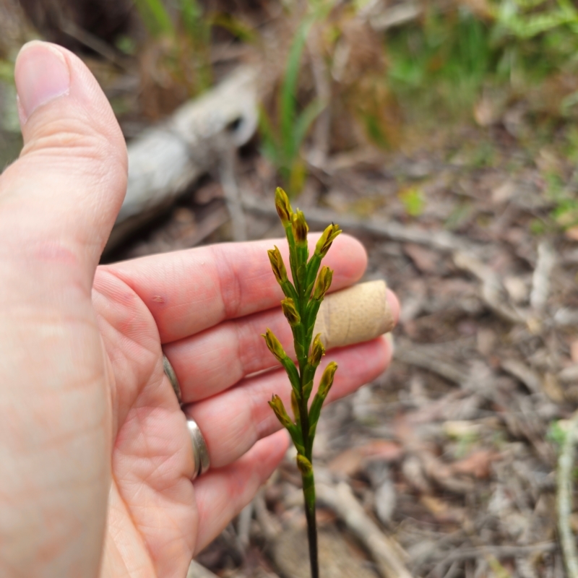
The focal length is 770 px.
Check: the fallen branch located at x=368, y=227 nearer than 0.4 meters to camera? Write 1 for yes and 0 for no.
0
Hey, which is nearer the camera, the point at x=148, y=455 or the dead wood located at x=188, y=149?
Closer: the point at x=148, y=455
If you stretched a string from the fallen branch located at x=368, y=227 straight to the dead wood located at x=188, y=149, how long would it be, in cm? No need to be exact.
About 29 centimeters.
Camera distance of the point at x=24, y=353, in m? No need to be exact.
I'd say 0.47 meters.
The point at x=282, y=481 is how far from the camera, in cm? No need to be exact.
The camera is 69 centimeters from the point at x=282, y=481.
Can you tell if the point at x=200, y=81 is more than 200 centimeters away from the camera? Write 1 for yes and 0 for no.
0
